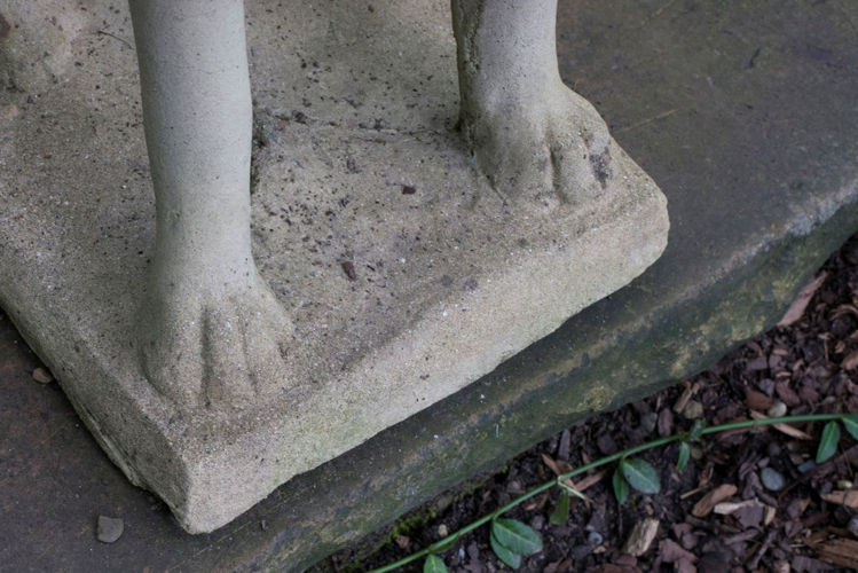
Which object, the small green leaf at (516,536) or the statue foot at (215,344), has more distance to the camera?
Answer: The small green leaf.
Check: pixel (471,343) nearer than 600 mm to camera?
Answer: No.
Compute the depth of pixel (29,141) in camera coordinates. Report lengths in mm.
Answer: 960 mm.
